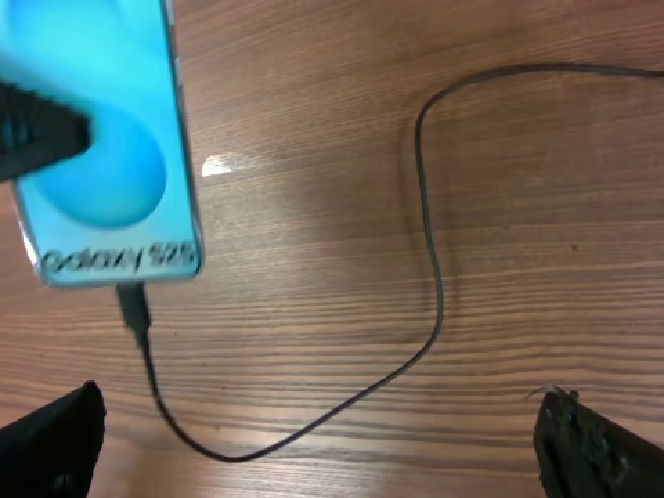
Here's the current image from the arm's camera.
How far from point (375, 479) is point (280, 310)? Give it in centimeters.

16.0

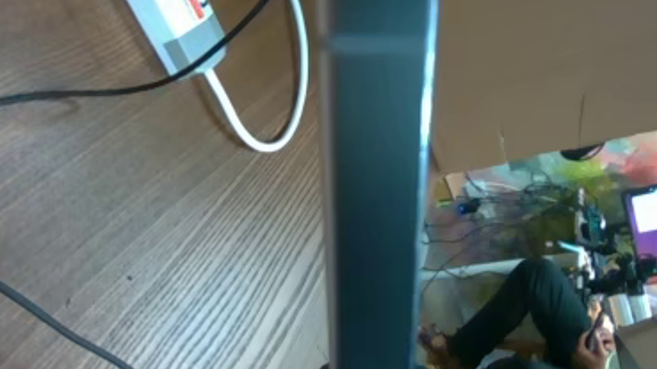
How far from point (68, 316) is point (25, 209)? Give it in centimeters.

6.7

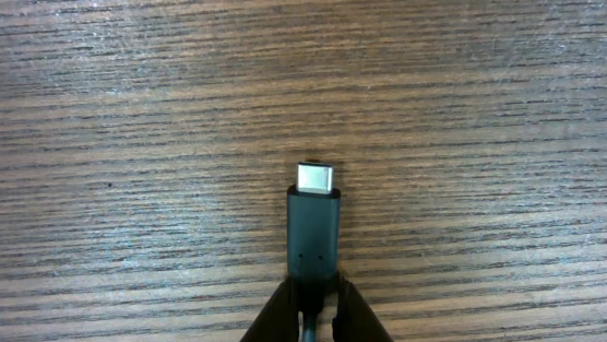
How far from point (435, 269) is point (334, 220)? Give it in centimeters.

3.2

